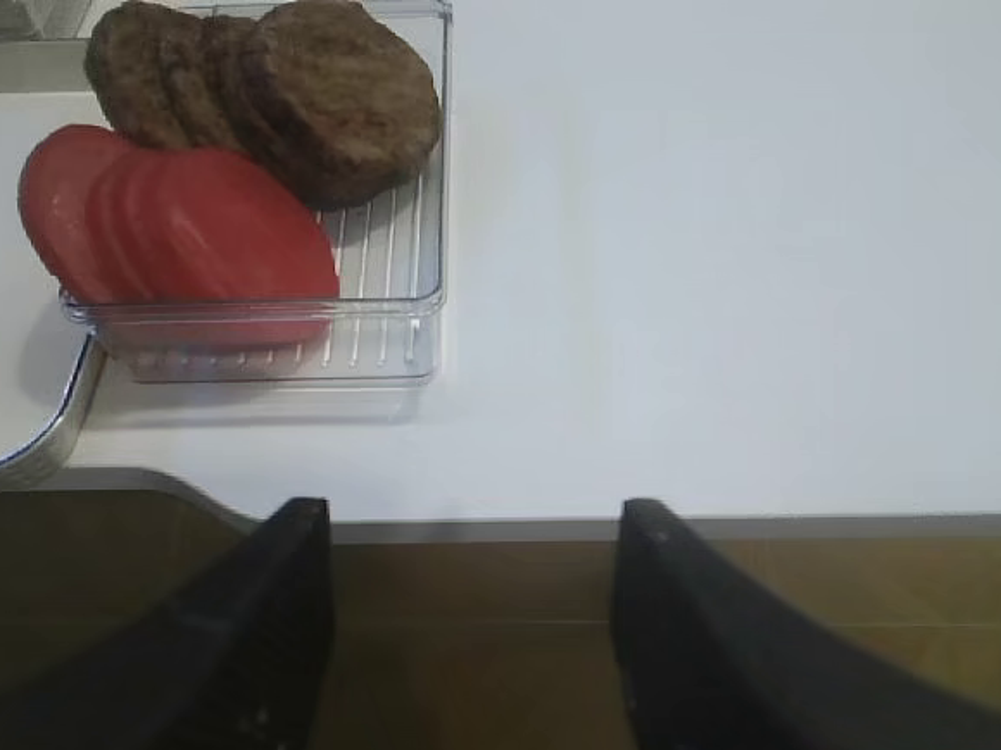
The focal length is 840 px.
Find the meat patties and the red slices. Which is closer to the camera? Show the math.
Meat patties: at (344, 102), depth: about 35.7 cm
Red slices: at (213, 233), depth: about 29.7 cm
Depths: 29.7 < 35.7
Answer: red slices
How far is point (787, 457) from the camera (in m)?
0.304
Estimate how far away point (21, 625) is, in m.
1.106
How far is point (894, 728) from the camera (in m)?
0.061
